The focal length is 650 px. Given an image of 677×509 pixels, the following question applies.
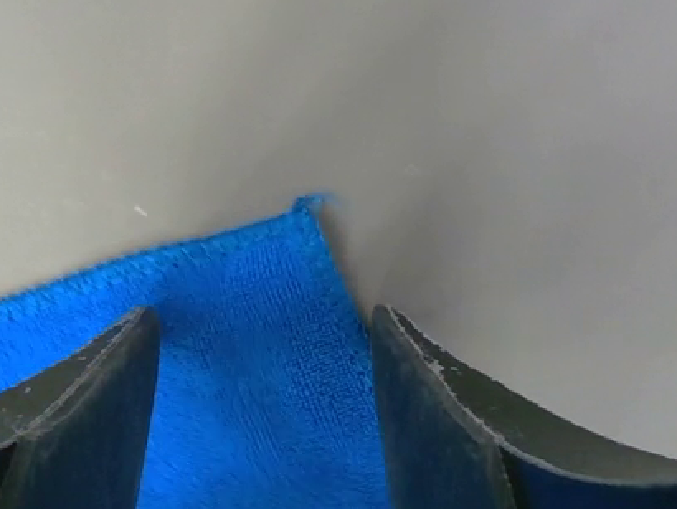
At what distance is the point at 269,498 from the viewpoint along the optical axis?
163 millimetres

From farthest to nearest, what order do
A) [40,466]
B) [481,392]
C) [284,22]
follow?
[284,22], [481,392], [40,466]

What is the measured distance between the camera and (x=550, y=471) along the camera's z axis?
0.212 feet

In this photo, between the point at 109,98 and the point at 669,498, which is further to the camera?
the point at 109,98

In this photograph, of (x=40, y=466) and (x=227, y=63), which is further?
(x=227, y=63)

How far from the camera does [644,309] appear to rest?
15.2cm

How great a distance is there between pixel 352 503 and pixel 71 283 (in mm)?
88

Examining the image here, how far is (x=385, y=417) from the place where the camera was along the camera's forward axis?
0.131 meters

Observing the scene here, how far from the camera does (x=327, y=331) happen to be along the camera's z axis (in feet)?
0.495

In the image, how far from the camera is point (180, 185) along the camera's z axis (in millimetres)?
141

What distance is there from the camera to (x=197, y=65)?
0.438 feet

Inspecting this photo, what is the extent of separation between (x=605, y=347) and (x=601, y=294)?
13mm

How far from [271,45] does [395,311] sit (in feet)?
0.206

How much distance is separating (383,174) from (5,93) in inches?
3.33

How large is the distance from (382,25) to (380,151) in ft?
0.085

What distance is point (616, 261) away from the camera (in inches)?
5.84

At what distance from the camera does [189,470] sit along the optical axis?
16.0 centimetres

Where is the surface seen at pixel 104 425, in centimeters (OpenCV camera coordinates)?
(-3.6, 2.6, 9.7)

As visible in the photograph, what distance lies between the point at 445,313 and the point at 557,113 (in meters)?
0.050

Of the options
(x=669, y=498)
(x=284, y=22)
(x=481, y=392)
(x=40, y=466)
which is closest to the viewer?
(x=669, y=498)

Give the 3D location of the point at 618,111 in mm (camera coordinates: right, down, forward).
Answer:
(58, -30, 139)

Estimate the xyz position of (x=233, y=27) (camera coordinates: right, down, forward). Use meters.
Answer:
(-0.022, -0.047, 0.131)

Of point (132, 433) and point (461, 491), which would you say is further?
point (132, 433)
